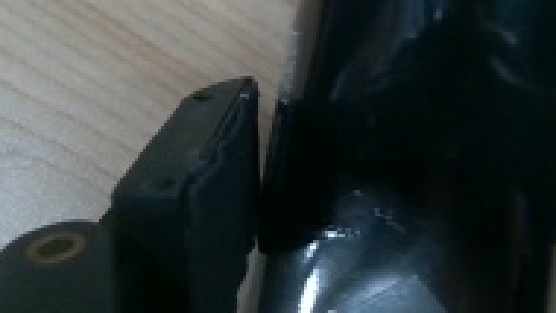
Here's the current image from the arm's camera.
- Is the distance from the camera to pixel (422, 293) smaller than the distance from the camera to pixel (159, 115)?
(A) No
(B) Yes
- B
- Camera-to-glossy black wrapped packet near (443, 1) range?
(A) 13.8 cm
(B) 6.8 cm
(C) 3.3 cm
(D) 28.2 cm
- B
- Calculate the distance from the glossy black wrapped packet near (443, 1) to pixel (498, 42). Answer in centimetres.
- 0.8 cm
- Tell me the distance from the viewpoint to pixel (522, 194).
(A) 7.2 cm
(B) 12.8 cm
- A
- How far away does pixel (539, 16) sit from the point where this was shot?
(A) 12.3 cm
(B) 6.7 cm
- B
